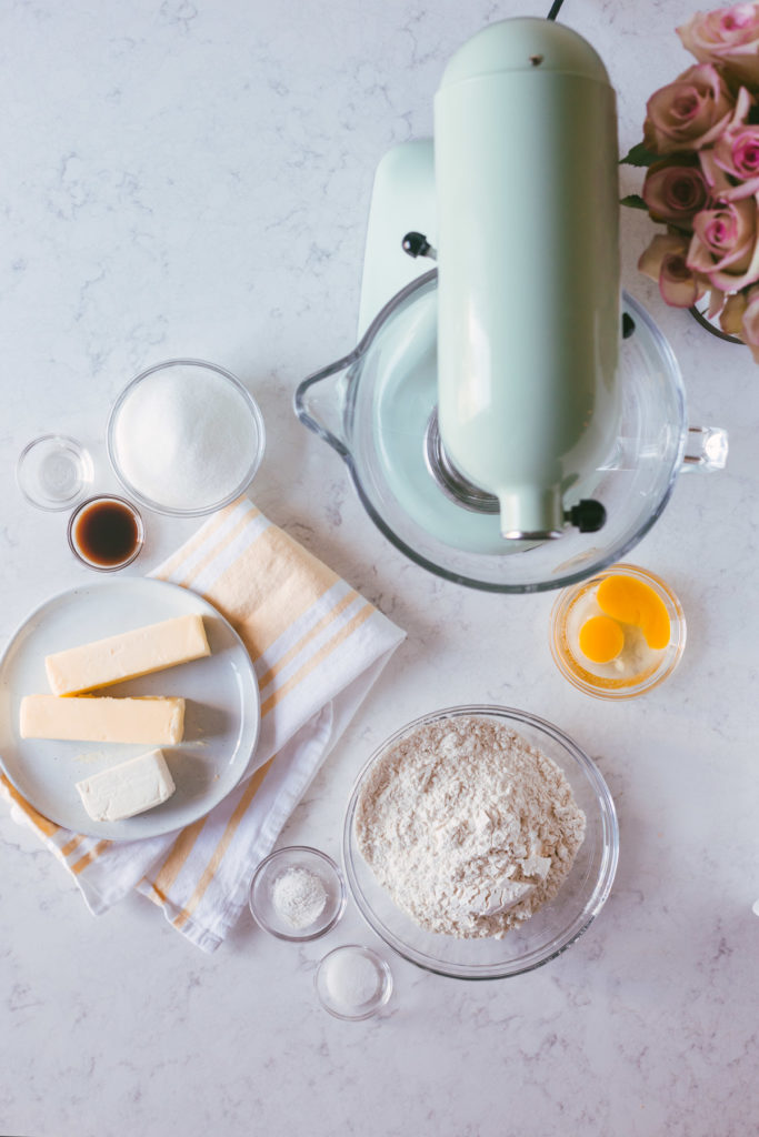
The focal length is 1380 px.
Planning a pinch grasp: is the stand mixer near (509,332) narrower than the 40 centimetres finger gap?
Yes
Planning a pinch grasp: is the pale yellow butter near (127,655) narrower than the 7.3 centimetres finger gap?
Yes
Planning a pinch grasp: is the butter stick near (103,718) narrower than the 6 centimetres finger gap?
Yes
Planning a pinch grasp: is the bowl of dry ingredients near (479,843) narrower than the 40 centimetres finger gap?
Yes
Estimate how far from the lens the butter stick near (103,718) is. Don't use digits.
One hundred two centimetres
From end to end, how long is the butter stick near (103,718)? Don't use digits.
Twelve centimetres
